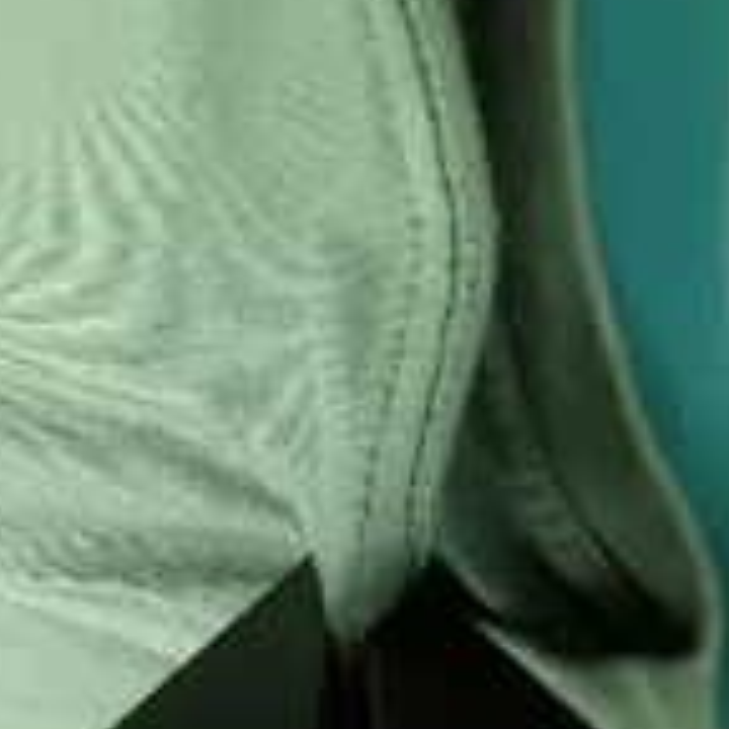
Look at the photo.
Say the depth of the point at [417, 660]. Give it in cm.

14.7 cm

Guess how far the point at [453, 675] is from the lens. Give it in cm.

14.2 cm

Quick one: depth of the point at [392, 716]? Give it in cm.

13.5 cm

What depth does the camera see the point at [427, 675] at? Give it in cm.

14.3 cm

